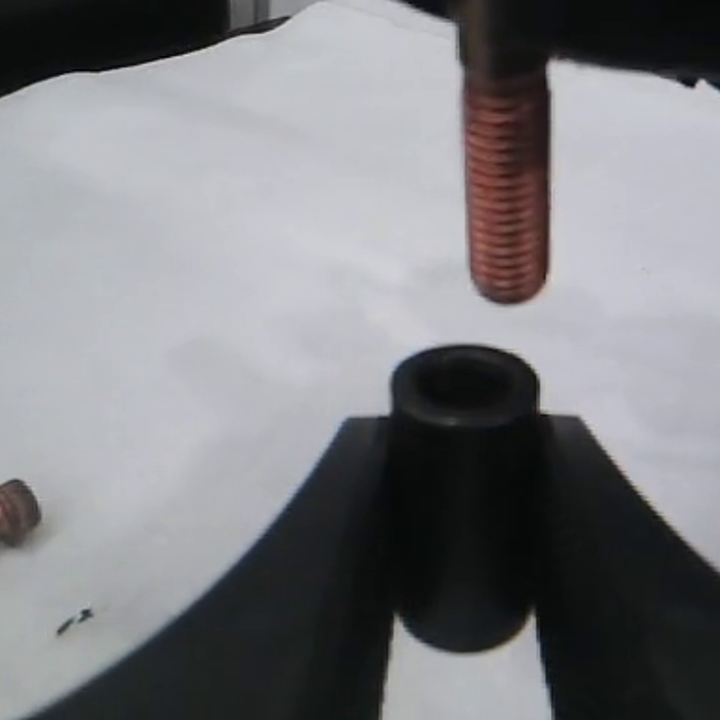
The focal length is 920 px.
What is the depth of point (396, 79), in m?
0.690
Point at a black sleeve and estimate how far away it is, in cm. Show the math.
Location: (464, 542)
Edge pixels: (460, 653), (468, 346)
Span in the image = sqrt((468 - 460)^2 + (653 - 346)^2) = 307 px
Physical span ≈ 3.6 cm
Depth = focal length * physical span / span in the image = 920 * 3.6 / 307 = 10.8 cm
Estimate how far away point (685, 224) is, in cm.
53.2
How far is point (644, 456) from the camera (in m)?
0.343
